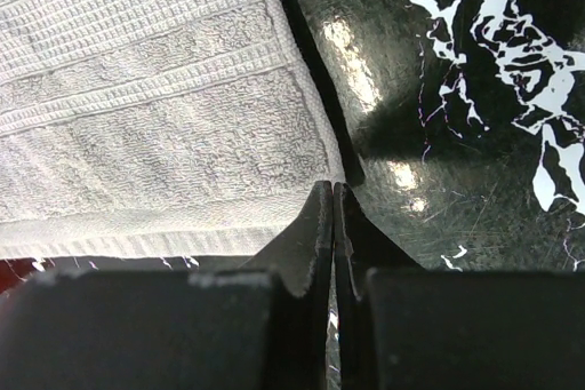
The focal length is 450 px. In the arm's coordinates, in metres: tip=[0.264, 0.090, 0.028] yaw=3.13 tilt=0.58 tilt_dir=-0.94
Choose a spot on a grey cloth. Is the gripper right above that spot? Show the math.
Grey cloth: at (146, 118)
Where the gripper would land: (353, 167)
Error right in the image ~ -0.092 m
Error up in the image ~ 0.009 m
Image right, in the arm's axes = (cos(yaw), sin(yaw)) = (cos(3.13), sin(3.13)) = (-1.000, 0.012)
Image up, in the arm's axes = (-sin(yaw), cos(yaw)) = (-0.012, -1.000)
Move = error right * image right + error up * image up = -0.092 * (-1.000, 0.012) + 0.009 * (-0.012, -1.000) = (0.092, -0.010) m
Goal = tip + move = (0.264, 0.090) + (0.092, -0.010) = (0.356, 0.080) m
Distance to move = sqrt(0.092**2 + (-0.010)**2) = 0.093 m
Lined up (within 0.02 m)? 0.093 >= 0.02, so no
